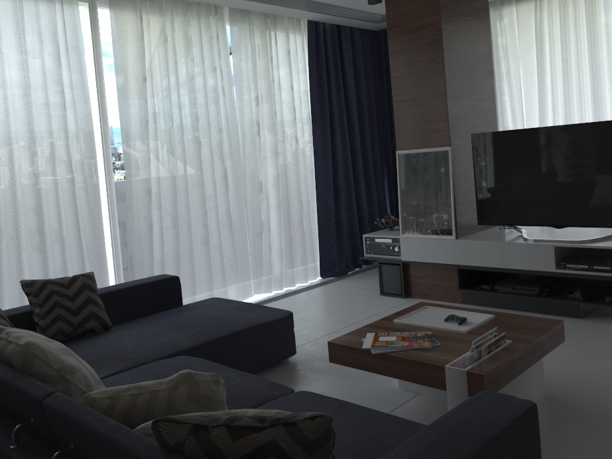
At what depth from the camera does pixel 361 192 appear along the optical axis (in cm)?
621

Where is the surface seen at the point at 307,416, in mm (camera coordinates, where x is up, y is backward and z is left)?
(-383, -1249, -4)

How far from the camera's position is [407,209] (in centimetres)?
471

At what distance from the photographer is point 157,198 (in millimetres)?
4519

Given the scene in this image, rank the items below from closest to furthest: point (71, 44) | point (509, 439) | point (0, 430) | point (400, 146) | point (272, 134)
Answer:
point (509, 439), point (0, 430), point (71, 44), point (400, 146), point (272, 134)

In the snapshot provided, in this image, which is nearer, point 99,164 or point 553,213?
point 553,213

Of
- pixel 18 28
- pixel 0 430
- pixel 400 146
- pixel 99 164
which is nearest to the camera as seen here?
pixel 0 430

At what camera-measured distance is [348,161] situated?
238 inches

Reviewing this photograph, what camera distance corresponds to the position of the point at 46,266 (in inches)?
156

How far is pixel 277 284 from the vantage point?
546cm

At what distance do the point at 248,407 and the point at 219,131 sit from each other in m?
3.05

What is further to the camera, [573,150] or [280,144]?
[280,144]

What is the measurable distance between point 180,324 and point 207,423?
7.05 ft

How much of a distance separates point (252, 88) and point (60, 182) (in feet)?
6.10

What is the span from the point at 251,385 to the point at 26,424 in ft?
2.95

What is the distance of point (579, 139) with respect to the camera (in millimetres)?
3875

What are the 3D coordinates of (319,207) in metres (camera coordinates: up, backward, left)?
(0.22, -5.81, -0.13)

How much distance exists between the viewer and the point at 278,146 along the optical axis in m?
5.35

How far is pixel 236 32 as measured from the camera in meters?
5.01

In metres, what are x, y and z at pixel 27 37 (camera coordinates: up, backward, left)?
(1.29, -3.86, 1.88)

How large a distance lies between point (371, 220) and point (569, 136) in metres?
2.77

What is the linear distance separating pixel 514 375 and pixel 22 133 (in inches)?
130

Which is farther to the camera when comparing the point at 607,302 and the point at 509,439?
the point at 607,302
